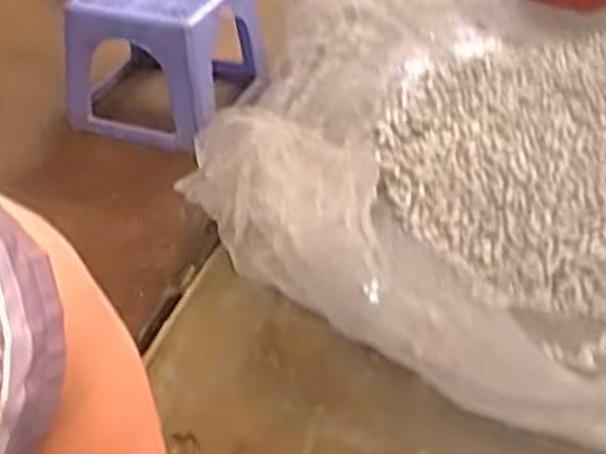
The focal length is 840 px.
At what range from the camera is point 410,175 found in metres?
0.96

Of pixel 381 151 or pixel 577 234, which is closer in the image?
pixel 577 234

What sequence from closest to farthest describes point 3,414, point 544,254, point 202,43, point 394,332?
point 3,414 < point 394,332 < point 544,254 < point 202,43

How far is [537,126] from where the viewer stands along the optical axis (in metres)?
1.03

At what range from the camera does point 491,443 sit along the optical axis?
0.68 m

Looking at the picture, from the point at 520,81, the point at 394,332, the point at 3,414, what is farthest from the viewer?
the point at 520,81

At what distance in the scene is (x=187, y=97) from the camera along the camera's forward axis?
125.8cm

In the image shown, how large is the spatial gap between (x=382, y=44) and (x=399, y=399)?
25.58 inches

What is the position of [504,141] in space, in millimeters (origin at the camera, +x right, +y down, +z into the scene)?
(236, -102, 1002)

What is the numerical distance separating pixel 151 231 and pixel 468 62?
49.4 cm

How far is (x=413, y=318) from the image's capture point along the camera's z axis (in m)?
0.74

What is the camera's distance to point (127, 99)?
1416 millimetres

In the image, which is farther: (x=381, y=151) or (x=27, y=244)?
(x=381, y=151)

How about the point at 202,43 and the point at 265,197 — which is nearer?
the point at 265,197

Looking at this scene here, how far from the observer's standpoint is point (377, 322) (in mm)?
752

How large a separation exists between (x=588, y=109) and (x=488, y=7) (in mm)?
359

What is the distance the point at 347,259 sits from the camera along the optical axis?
78.7cm

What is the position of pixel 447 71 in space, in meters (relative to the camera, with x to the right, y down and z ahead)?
(0.197, -0.213, 1.154)

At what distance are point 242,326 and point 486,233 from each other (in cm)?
27.2

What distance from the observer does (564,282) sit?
82.3cm

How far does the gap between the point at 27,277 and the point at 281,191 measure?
0.63 m

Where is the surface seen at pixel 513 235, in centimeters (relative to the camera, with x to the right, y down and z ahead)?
(21.1, 0.7, 86.5)

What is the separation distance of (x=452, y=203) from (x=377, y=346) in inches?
9.19
